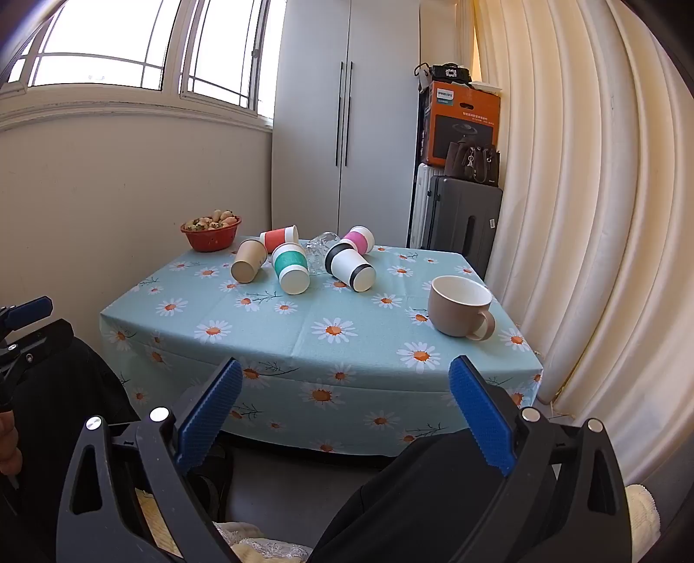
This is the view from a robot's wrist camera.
What depth does the camera see the spot at pixel x=254, y=459 at (millimeters)? Answer: 548 millimetres.
In this picture, how far from the camera is the spot at pixel x=292, y=380 (millimeters)? Answer: 348 millimetres.
Compare the spot at pixel x=272, y=114 with the spot at pixel x=155, y=123: which one is closer to the camera? Answer: The spot at pixel x=155, y=123.
The spot at pixel x=151, y=285 vs the spot at pixel x=194, y=188: is the first one nearer the camera? Answer: Yes.
what depth is the spot at pixel x=374, y=436 at
Give it in millimeters. Answer: 392 millimetres.
dist the spot at pixel x=254, y=459 to the spot at pixel x=272, y=114 (millimeters)? Answer: 1990 millimetres.
What is the true 3D distance from the spot at pixel x=292, y=380 to the spot at pixel x=194, y=188 (millimeters)? Answer: 1049 millimetres.
